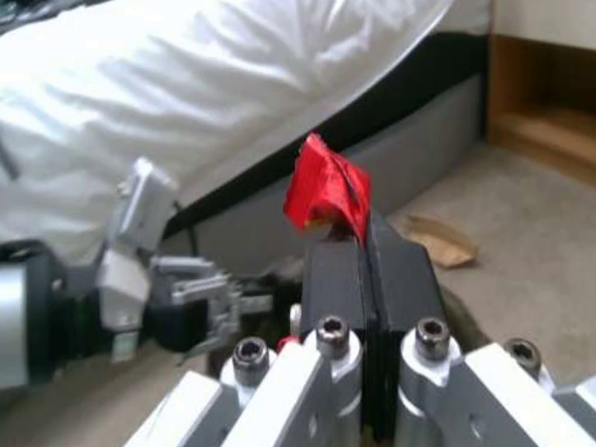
[request] Camera-to-spot at pixel (293, 98) range, in mm?
[reply] 906 mm
[request] between the spot at pixel (194, 46) and the spot at pixel (356, 132) which is further from camera
[reply] The spot at pixel (356, 132)
[request] The spot at pixel (284, 148) closer than 1500 mm to the lens? True or false?
[reply] True
[request] How far away from the viewer does the spot at pixel (281, 11) sit, in mm?
[reply] 836 mm
[request] Depth reading at the spot at pixel (261, 67), in mm?
[reply] 841 mm
[request] Estimate the real-world distance between the spot at pixel (281, 11) and the spot at pixel (284, 148). (Unit: mm)
[reply] 250 mm
[request] Find the distance between the spot at pixel (278, 109) and the camera. (Unit: mm)
[reply] 899 mm
[request] need distance the spot at pixel (293, 98) to the spot at pixel (261, 67)
(Unit: mm)
[reply] 97 mm
